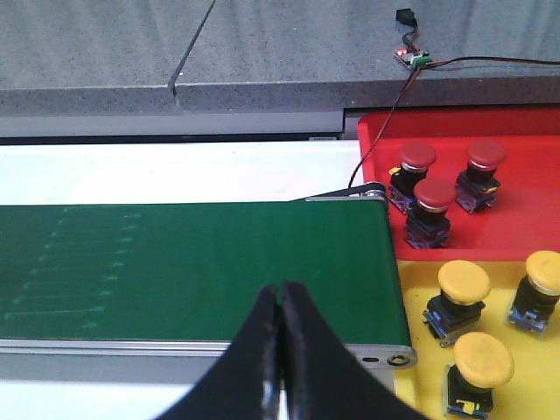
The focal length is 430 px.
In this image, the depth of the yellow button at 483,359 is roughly 28.6 centimetres.
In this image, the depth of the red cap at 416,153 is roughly 44.2 centimetres.
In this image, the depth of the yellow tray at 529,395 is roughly 33.6 centimetres.
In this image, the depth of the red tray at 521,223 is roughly 46.1 centimetres.
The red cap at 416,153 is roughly 3.6 centimetres across.
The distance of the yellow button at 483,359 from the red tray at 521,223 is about 22.8 centimetres.
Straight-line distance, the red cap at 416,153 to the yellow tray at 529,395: 23.3 centimetres.
